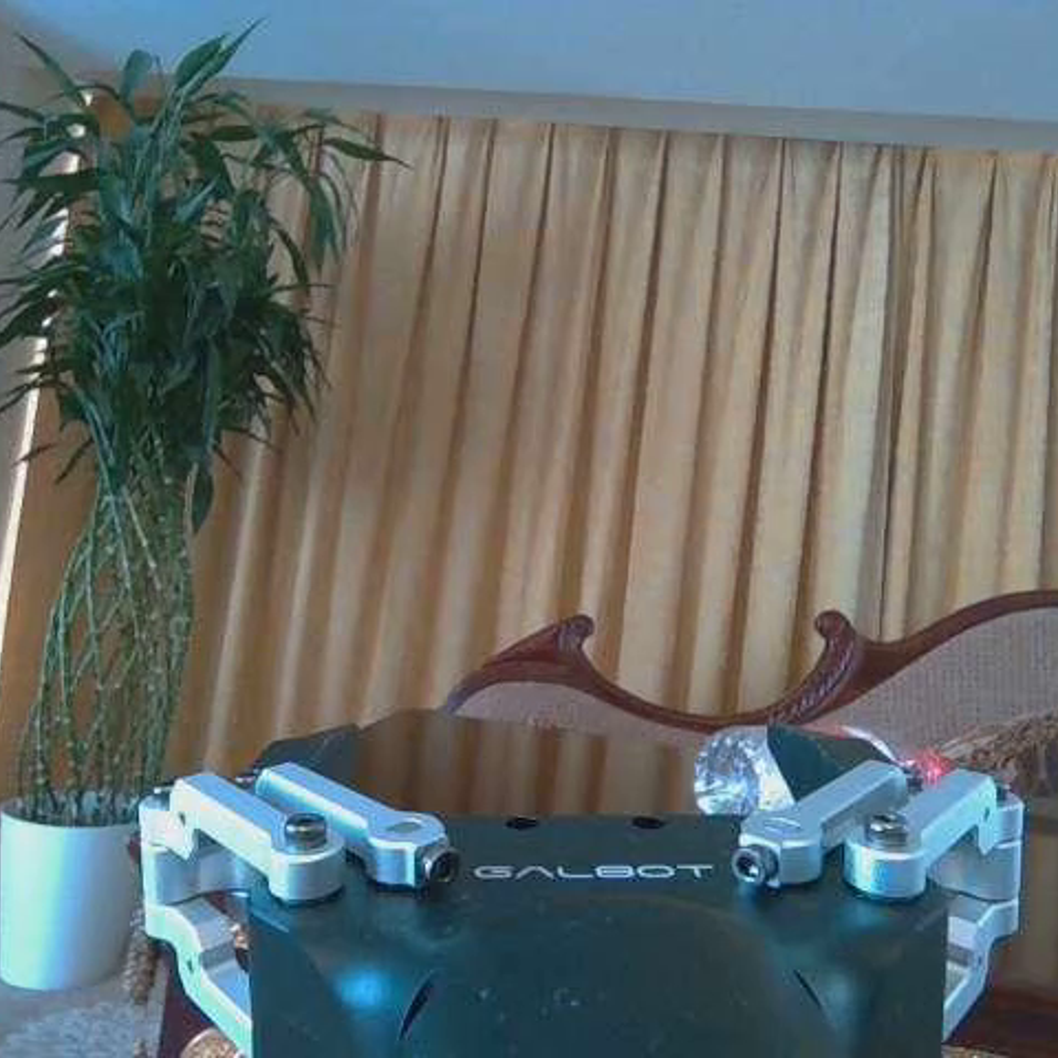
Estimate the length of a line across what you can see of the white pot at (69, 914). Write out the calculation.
Physical span ≈ 33.7 cm
Edge pixels: (69, 827), (69, 986)
Span in pixels = 986 - 827 = 159 px
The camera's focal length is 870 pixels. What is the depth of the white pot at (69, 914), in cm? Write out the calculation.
Depth = focal length × physical span / span in pixels = 870 × 33.7 / 159 = 184.4 cm
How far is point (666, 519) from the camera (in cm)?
245.9
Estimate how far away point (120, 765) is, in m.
2.016
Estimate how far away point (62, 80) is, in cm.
190.7
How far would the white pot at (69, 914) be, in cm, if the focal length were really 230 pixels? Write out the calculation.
Depth = focal length × physical span / span in pixels = 230 × 33.7 / 159 = 48.7 cm
